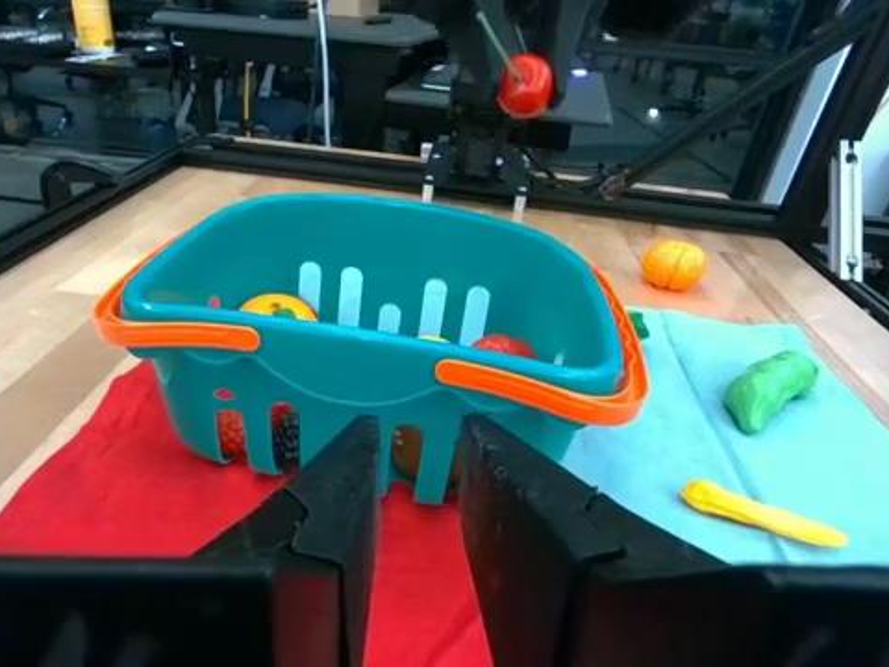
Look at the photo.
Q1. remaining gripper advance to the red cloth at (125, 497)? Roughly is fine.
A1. 14cm

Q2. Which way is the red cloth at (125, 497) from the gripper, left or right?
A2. left

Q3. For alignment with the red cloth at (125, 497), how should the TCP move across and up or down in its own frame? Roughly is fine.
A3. 12cm left, 11cm down

